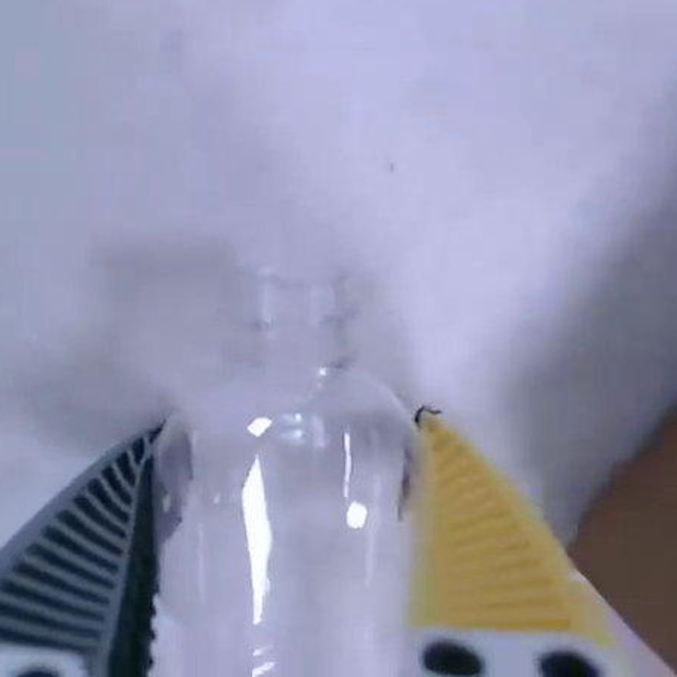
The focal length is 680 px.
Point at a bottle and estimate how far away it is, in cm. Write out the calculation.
Pixel: (282, 460)
Edges: (155, 472), (412, 472)
Apparent size = 412 - 155 = 257 px
Physical size ≈ 4.4 cm
Distance from the camera = focal length × physical size / apparent size = 680 × 4.4 / 257 = 11.6 cm
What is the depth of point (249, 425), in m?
0.114
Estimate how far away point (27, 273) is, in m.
0.111
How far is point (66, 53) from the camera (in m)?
0.103
